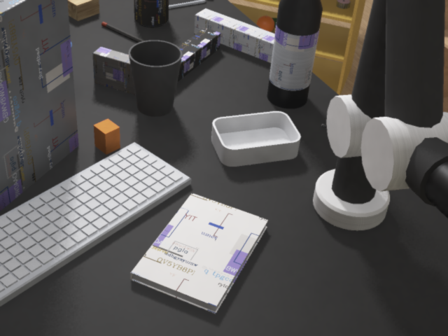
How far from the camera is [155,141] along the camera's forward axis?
1169 millimetres

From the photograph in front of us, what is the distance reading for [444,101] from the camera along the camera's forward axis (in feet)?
7.42

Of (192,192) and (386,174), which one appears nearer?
(386,174)

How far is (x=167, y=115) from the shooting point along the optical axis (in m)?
1.23

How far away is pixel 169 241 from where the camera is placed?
3.176 feet

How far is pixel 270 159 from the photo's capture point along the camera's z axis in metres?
1.15

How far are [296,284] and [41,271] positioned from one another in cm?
34.0

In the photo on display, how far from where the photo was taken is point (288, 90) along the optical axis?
1251mm

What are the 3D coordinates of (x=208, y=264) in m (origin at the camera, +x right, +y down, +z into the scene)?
(-0.021, 0.130, 0.939)

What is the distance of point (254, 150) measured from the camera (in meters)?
1.12

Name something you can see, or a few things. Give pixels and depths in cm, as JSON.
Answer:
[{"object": "box", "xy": [113, 70], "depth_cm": 126.2}, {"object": "block", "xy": [106, 136], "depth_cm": 111.2}]

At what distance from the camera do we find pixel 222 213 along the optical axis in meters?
1.02

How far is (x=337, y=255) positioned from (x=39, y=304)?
0.41m

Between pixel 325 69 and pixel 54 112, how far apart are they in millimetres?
1982

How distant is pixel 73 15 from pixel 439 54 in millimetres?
917

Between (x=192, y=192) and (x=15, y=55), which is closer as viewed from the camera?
(x=15, y=55)

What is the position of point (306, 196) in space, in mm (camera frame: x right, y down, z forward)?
(129, 44, 1086)

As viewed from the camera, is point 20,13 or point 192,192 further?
point 192,192
